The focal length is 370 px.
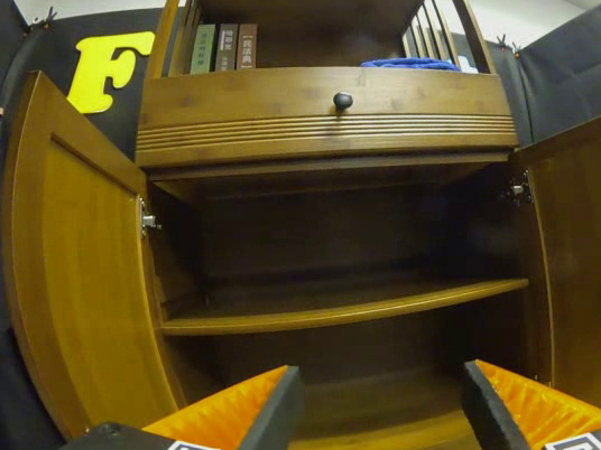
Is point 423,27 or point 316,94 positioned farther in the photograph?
point 423,27

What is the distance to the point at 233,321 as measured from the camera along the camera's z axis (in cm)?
44.8

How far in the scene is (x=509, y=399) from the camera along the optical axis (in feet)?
0.320

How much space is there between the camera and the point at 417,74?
1.574 feet

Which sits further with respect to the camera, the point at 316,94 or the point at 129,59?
the point at 129,59

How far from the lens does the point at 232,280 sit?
0.774 meters

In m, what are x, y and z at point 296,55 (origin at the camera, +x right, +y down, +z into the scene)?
(-0.030, -0.537, 0.908)

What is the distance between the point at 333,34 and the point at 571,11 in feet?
7.909

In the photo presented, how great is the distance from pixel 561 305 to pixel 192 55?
2.956 feet

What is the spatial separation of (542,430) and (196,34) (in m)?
0.931

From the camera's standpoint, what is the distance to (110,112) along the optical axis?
0.872m

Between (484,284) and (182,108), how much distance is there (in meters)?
0.520

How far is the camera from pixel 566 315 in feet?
1.216

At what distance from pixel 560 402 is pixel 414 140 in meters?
0.434

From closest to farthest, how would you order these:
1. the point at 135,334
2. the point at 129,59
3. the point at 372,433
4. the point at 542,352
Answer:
the point at 135,334, the point at 542,352, the point at 372,433, the point at 129,59

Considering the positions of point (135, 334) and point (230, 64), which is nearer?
point (135, 334)

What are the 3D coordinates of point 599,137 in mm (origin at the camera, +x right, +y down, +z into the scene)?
(339, -111, 295)

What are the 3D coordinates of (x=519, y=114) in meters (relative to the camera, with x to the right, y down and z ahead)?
(0.864, -0.499, 1.174)

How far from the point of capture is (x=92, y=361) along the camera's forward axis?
228 mm

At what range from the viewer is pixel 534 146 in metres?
0.414

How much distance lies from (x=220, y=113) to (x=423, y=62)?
36.7 centimetres

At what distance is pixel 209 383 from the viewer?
1.931 feet

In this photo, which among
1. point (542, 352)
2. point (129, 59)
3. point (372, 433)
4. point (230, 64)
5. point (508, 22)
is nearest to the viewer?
point (542, 352)
